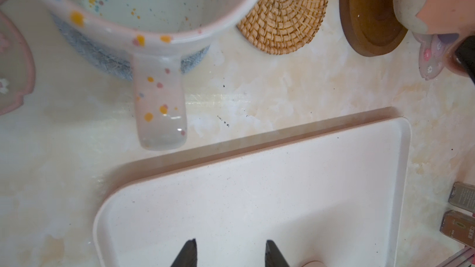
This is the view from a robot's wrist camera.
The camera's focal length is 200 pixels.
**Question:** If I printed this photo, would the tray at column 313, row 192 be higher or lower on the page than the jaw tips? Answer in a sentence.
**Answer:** In the photo, the tray at column 313, row 192 appears higher than the jaw tips.

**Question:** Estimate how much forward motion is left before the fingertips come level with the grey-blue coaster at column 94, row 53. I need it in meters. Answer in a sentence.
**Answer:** Counting only the direction the gripper points, the grey-blue coaster at column 94, row 53 is ahead of the jaw tips by 0.076 metres.

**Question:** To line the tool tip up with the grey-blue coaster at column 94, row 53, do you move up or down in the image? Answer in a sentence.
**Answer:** In the wrist camera frame, the gripper points at the grey-blue coaster at column 94, row 53 by going up.

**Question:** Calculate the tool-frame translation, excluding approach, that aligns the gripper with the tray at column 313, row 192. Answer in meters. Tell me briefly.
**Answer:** Shift 0.098 metres right and 0.073 metres down.

